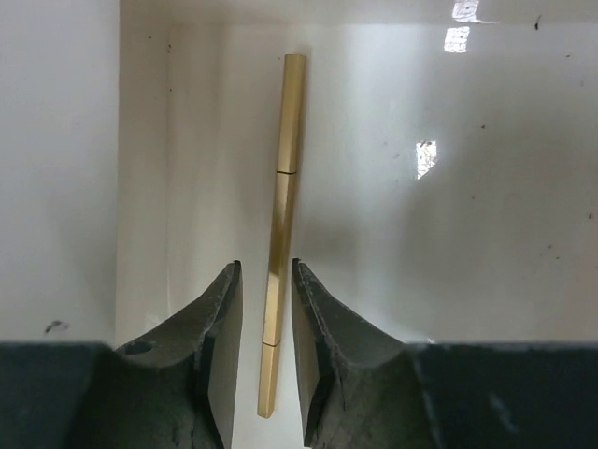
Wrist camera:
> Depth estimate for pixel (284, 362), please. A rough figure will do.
18 centimetres.
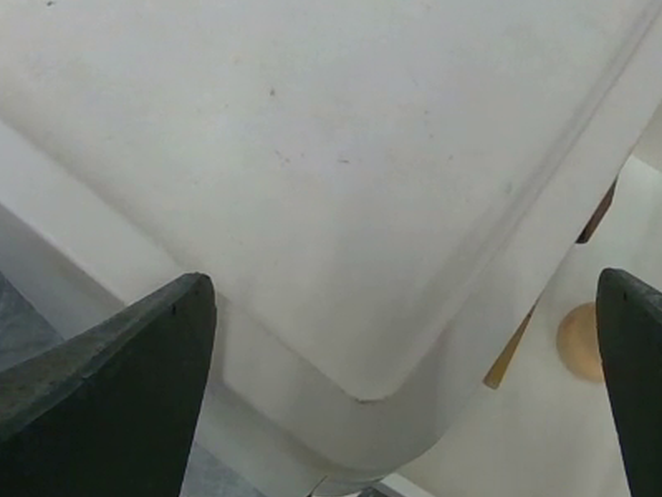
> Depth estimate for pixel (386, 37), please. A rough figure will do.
22 centimetres.
